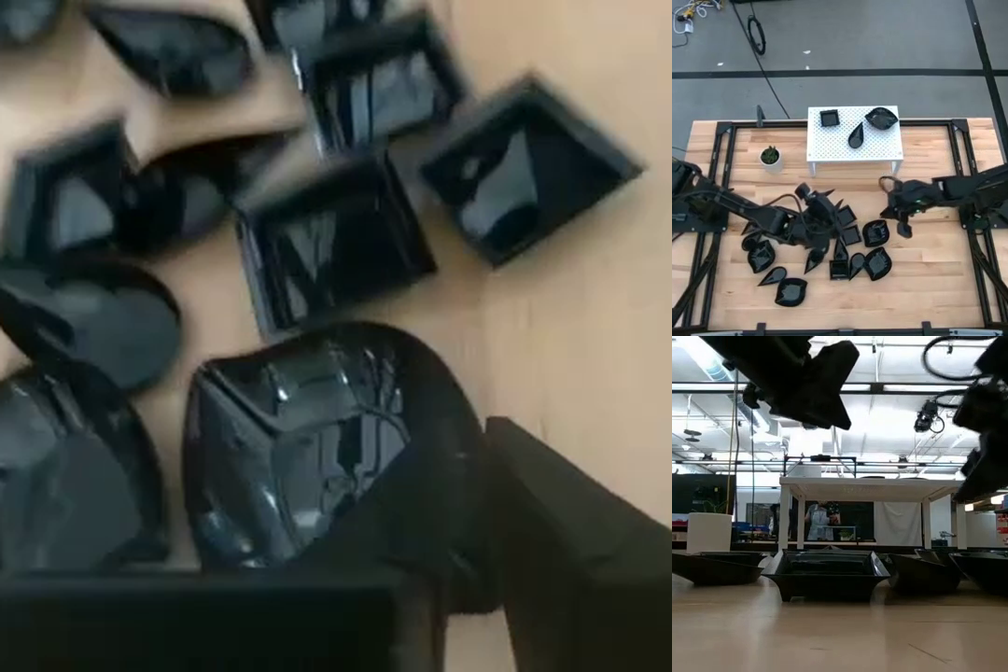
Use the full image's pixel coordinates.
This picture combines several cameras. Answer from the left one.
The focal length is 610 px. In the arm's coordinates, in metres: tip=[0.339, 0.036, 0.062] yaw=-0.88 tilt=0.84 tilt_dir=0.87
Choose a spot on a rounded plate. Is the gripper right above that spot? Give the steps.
Rounded plate: at (325, 448)
Spot straight below the gripper: (500, 522)
Gap right in the image: about -0.043 m
Gap up in the image: about 0.015 m
Image right, in the arm's axes = (cos(yaw), sin(yaw)) = (cos(-0.88), sin(-0.88)) = (0.637, -0.771)
Image up, in the arm's axes = (-sin(yaw), cos(yaw)) = (0.771, 0.637)
Move = gap right * image right + gap up * image up = -0.043 * (0.637, -0.771) + 0.015 * (0.771, 0.637) = (-0.016, 0.043) m
Target = tip + move = (0.339, 0.036) + (-0.016, 0.043) = (0.323, 0.079) m
Length of the move = sqrt((-0.016)^2 + 0.043^2) = 0.046 m
Lined up (within 0.02 m)? 0.046 >= 0.02, so no
